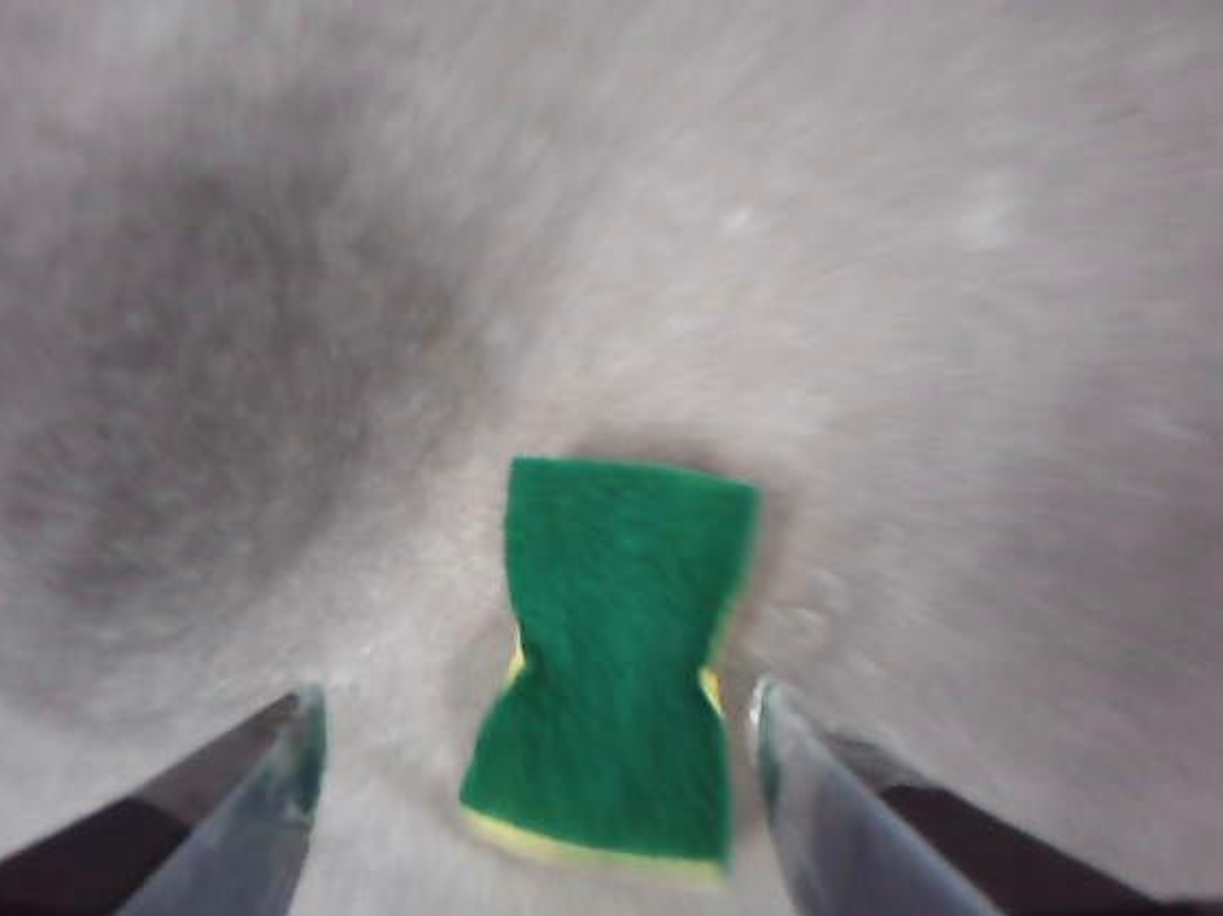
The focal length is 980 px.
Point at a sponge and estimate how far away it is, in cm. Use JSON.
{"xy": [597, 762], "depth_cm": 24.2}
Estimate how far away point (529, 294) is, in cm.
31.4
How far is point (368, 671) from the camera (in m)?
0.29
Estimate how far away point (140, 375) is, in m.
0.32
